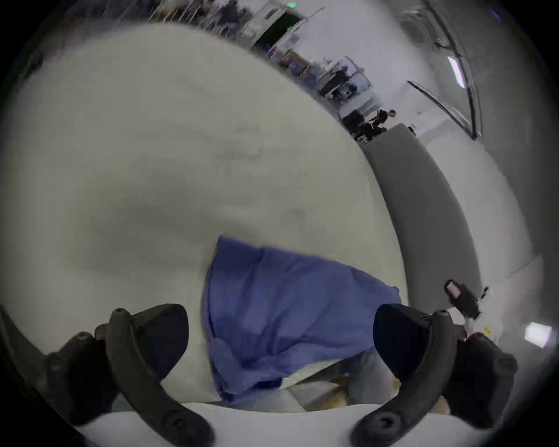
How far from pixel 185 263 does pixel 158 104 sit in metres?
0.26

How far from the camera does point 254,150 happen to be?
11.16 inches

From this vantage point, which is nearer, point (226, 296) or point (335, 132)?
point (226, 296)

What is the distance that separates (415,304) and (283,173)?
1.05 meters

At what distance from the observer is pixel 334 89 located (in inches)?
200.18

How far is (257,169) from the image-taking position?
0.27 meters

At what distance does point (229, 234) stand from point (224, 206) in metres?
0.04

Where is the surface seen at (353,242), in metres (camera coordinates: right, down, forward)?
(0.193, 0.050, 0.406)

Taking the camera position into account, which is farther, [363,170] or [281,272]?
[363,170]

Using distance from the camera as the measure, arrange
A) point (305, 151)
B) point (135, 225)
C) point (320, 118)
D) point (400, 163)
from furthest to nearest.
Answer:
point (400, 163) > point (320, 118) > point (305, 151) > point (135, 225)

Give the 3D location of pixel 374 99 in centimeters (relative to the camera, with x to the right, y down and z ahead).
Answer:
(356.0, -465.3, 440.2)

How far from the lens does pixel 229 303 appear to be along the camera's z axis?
153 mm

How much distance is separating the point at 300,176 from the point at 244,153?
5.42 inches

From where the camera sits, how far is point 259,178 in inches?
10.24

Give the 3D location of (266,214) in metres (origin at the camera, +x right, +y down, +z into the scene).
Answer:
(-0.019, -0.013, 0.240)

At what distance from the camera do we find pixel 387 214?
0.94 meters

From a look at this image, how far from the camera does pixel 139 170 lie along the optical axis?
13.8cm

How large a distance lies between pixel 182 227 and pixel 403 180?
133.6 centimetres

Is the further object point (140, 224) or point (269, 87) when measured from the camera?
point (269, 87)

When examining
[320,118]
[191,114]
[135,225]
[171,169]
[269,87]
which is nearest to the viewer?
[135,225]

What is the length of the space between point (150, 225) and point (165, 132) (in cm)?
14.3

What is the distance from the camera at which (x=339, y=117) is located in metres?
5.41

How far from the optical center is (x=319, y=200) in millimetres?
363
